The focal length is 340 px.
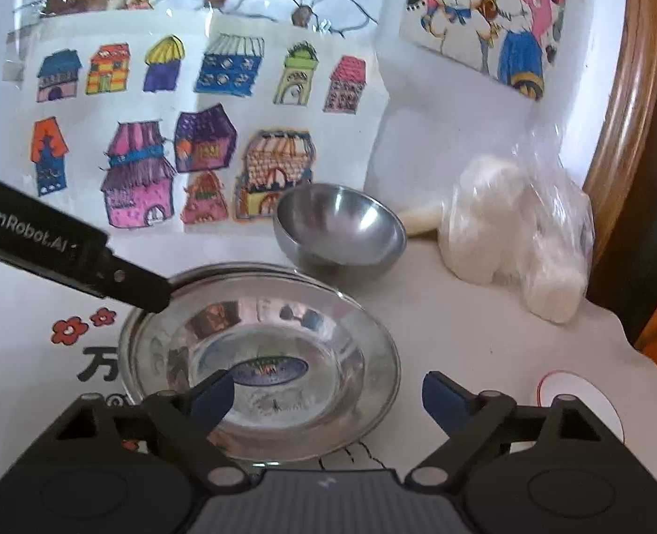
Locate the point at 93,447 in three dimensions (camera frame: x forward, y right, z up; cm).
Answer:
(5.0, -4.6, -3.4)

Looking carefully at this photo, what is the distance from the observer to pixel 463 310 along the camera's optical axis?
12.73 inches

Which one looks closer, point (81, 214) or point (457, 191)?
point (81, 214)

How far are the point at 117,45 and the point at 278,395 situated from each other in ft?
1.04

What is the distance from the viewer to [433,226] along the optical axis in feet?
1.33

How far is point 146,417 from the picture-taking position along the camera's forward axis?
0.235ft

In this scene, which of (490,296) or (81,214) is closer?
(81,214)

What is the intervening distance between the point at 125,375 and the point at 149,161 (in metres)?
0.22

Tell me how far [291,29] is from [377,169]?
18.3 centimetres

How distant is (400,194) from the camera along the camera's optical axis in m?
0.41

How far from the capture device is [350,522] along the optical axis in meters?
0.04

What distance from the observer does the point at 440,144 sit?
0.39 m

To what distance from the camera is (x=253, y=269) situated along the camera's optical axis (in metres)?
0.25

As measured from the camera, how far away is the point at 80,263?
10.1 centimetres

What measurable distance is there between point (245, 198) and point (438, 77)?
0.25 metres

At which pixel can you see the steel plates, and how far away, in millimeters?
[277, 364], 211 millimeters

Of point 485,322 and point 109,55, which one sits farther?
point 485,322

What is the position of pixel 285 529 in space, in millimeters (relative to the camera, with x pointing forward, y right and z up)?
(38, -6, -36)
